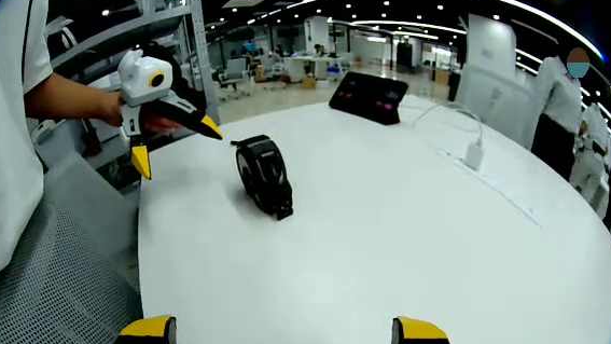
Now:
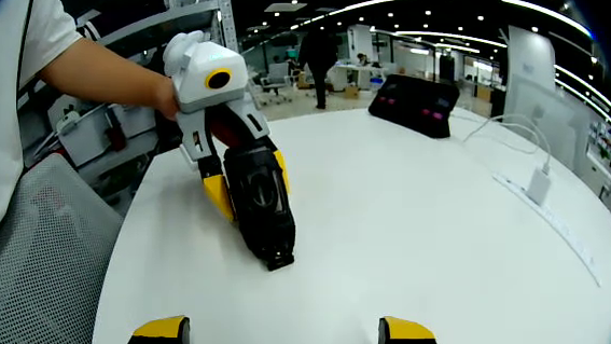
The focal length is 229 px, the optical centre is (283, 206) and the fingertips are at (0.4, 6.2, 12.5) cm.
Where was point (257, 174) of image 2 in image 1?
[268, 155]
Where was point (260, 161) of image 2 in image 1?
[267, 148]
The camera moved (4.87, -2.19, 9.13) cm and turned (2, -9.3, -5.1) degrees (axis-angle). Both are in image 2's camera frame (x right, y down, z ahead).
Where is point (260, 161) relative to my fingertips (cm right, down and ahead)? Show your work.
Match in image 1: (267, 148)
Lens distortion: small
Without the rotation = (267, 148) rotated by (-2, 9.3, 5.1) degrees = (309, 157)
Disparity in x = 309 − 260 = 49 px
Pixels from centre = 309 − 283 = 26 px
Depth = (focal length × move right − pixels from centre × move ahead) / disparity = (229 × 4.87 − 26 × 9.13) / 49 = (1115.23 − 237.38) / 49 = 877.85 / 49 = 17.9 cm
Right of the camera = (x − centre x) × depth / focal length = (260 − 283) × 17.9 / 229 = -1.8 cm
Down from the camera = (y − centre y) × depth / focal length = (161 − 206) × 17.9 / 229 = -3.5 cm
From the fingertips = (right, down, depth) − fingertips = (-1.8, -3.5, 17.9) − (0.4, 6.2, 12.5) = (-2.2, -9.7, 5.4) cm
Between the fingers? no
